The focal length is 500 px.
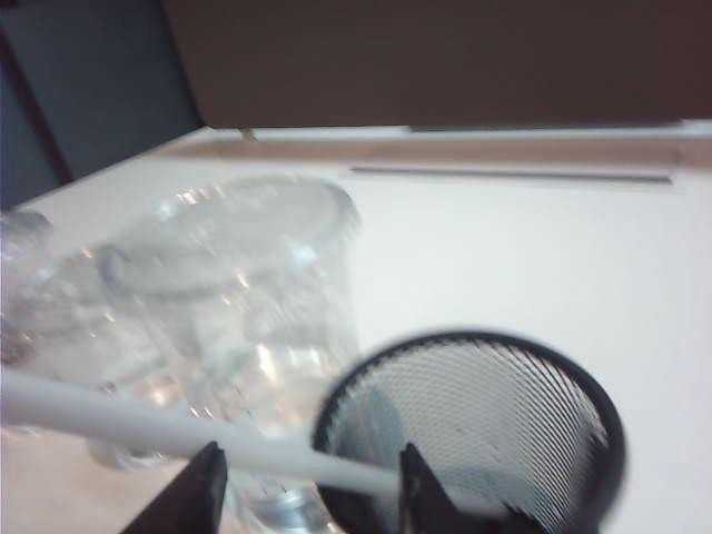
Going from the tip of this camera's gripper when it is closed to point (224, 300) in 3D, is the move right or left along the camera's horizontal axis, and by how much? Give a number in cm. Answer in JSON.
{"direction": "left", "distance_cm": 3.5}

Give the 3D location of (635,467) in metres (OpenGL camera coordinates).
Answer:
(0.127, -0.094, -0.236)

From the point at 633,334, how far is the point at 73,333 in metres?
0.310

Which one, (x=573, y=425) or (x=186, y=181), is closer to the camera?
(x=573, y=425)

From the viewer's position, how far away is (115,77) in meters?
2.779

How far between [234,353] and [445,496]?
10.8cm

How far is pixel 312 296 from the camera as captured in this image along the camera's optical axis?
0.592 feet

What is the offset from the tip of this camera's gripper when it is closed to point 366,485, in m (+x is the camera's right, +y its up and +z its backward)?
(0.010, -0.028, -0.055)

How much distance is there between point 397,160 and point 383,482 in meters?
0.570

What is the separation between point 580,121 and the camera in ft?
2.048

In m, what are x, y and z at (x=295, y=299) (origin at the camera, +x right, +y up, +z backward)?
(-0.023, -0.012, -0.174)

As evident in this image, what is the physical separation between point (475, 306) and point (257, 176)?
0.465 metres

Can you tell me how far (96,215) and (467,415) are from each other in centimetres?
67.0

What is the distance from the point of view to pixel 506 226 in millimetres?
467

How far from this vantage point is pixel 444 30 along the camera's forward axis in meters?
0.647

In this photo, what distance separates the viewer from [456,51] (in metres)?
0.654

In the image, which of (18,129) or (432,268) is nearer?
(432,268)

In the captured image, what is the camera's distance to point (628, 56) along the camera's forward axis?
0.560m

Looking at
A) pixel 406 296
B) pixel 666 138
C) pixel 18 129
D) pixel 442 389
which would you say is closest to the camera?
pixel 442 389

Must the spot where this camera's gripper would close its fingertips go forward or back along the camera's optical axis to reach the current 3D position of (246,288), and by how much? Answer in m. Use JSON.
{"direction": "forward", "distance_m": 0.065}

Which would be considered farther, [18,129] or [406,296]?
[18,129]

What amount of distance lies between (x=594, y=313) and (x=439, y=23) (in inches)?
18.17

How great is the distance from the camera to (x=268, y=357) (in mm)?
181

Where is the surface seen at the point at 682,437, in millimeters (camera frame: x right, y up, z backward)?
(155, -83, -245)

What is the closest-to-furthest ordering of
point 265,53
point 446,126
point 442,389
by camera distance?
point 442,389, point 446,126, point 265,53

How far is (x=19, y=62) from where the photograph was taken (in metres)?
2.387

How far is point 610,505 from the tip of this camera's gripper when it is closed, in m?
0.079
